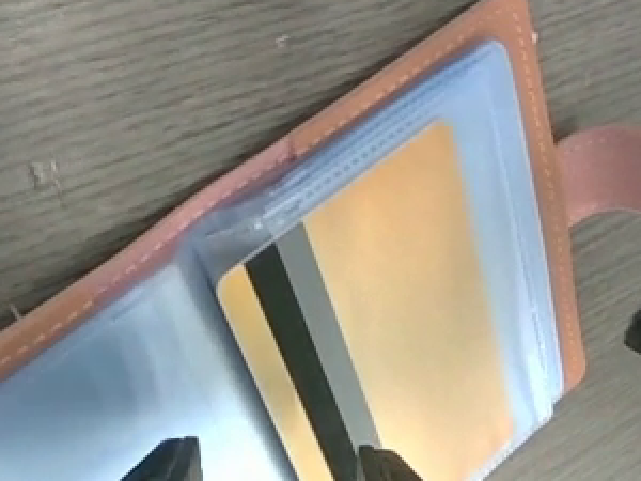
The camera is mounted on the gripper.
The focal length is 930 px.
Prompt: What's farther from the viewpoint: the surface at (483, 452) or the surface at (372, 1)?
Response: surface at (483, 452)

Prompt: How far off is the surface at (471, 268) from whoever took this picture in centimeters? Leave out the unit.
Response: 19.0

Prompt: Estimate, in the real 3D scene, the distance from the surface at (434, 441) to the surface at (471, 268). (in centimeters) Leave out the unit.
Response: 3.9

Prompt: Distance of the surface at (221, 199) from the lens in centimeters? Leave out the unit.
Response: 15.4

